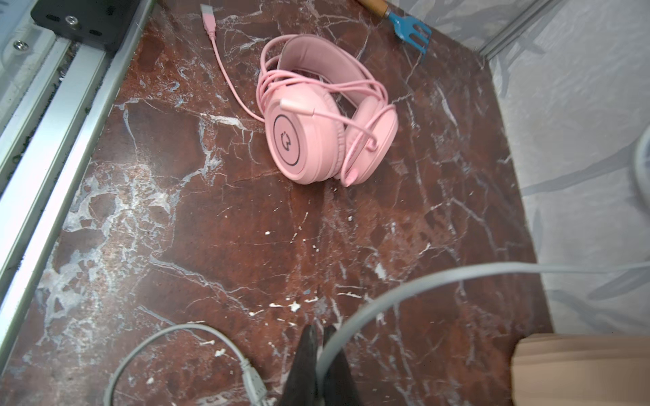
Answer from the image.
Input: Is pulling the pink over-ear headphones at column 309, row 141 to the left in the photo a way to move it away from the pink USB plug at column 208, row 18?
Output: no
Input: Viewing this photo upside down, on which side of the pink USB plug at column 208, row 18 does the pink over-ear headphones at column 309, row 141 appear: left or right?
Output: left
